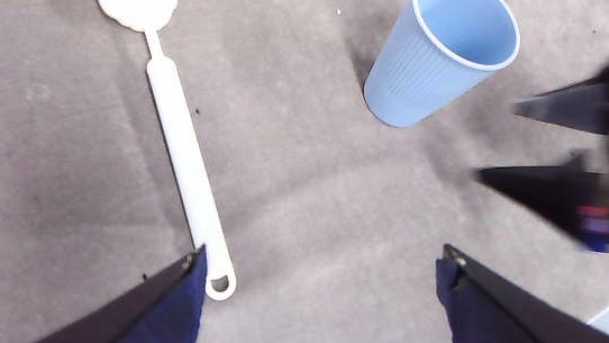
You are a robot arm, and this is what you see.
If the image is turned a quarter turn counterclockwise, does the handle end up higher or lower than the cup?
lower

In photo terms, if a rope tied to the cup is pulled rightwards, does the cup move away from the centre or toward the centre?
away from the centre

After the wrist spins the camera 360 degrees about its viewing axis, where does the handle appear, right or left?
left

